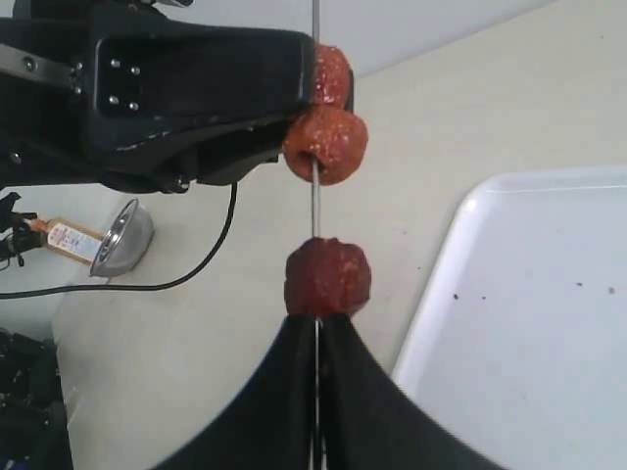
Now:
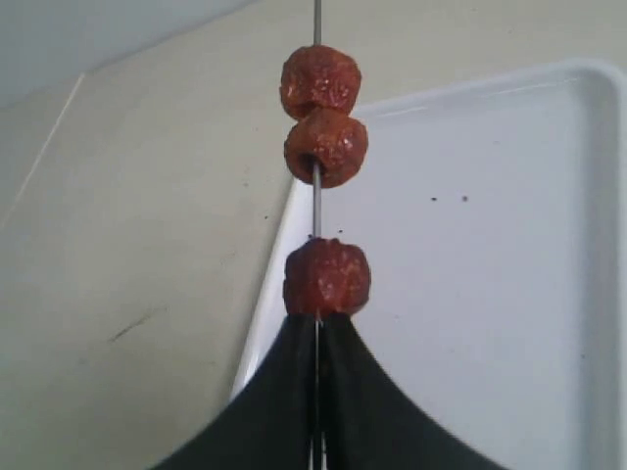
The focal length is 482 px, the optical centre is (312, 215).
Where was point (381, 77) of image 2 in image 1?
[552, 146]
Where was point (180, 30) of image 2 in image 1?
[374, 73]
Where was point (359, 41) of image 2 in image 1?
[535, 102]
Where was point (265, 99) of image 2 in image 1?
[437, 153]
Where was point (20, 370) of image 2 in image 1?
[230, 359]
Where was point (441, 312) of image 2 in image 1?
[573, 410]
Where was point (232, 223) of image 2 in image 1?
[395, 271]
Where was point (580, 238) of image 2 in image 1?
out of view
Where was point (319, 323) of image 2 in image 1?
on the gripper
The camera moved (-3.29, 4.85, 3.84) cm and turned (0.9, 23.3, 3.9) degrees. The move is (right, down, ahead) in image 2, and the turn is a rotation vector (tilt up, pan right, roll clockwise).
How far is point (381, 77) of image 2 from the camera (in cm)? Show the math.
Match in image 1: (552, 146)
Lens distortion: small
With the camera's turn undone = (552, 146) rotated by (-0.9, -23.3, -3.9) degrees = (334, 152)
Disparity in y = 152 - 77 = 75 px
Pixels from centre = 152 - 215 = -63 px
Depth = (focal length * move down - pixels from centre * move ahead) / disparity = (482 * 4.85 - (-63) * 3.84) / 75 = (2337.7 - (-241.92)) / 75 = 2579.62 / 75 = 34.4 cm
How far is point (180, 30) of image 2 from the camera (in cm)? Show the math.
Match in image 1: (374, 73)
Lens distortion: small
With the camera's turn undone = (374, 73) rotated by (-0.9, -23.3, -3.9) degrees = (164, 79)
Disparity in y = 79 - 30 = 49 px
Pixels from centre = 79 - 215 = -136 px
Depth = (focal length * move down - pixels from centre * move ahead) / disparity = (482 * 4.85 - (-136) * 3.84) / 49 = (2337.7 - (-522.24)) / 49 = 2859.94 / 49 = 58.4 cm
